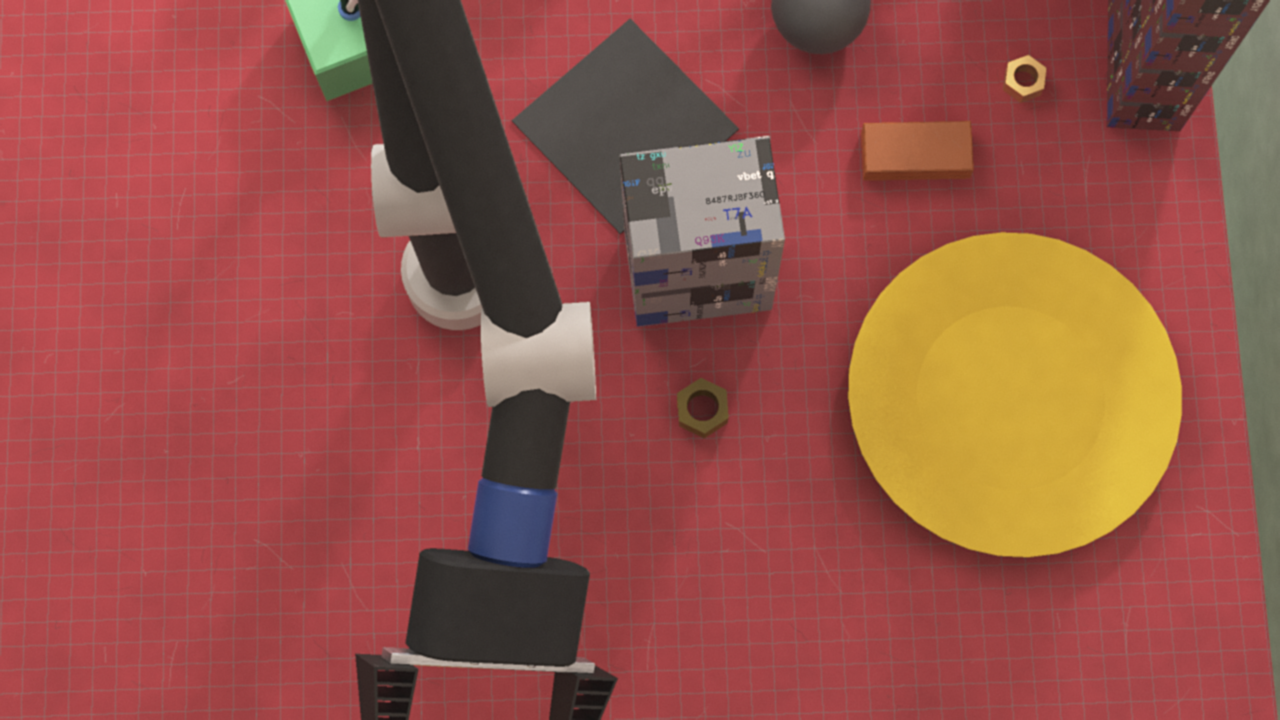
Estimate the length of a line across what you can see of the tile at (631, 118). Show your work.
Real size: about 10.8 cm
Endpoints: (566, 176), (684, 73)
Size in the image = sqrt((684 - 566)^2 + (176 - 73)^2) = 157 px
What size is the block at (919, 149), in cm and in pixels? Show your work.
Real size: about 7.3 cm
Endpoints: (862, 151), (972, 149)
Size in the image = sqrt((972 - 862)^2 + (151 - 149)^2) = 110 px
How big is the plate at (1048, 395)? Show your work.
Real size: about 21.4 cm
Endpoints: (849, 395), (1180, 395)
Size in the image = 1180 - 849 = 331 px
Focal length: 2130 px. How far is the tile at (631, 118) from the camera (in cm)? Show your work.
Distance from the camera = focal length * real size / size in the image = 2130 * 10.8 / 157 = 146.5 cm
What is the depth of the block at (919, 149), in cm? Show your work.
Distance from the camera = focal length * real size / size in the image = 2130 * 7.3 / 110 = 141.4 cm
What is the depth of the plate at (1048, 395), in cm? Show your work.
Distance from the camera = focal length * real size / size in the image = 2130 * 21.4 / 331 = 137.7 cm
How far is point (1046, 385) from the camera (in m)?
1.40
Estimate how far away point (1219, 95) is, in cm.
219.1
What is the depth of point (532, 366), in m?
1.12
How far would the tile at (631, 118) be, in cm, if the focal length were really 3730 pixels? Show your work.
Distance from the camera = focal length * real size / size in the image = 3730 * 10.8 / 157 = 256.6 cm
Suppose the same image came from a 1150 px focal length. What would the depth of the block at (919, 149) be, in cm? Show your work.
Distance from the camera = focal length * real size / size in the image = 1150 * 7.3 / 110 = 76.3 cm
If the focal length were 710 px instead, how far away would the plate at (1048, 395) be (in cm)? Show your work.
Distance from the camera = focal length * real size / size in the image = 710 * 21.4 / 331 = 45.9 cm
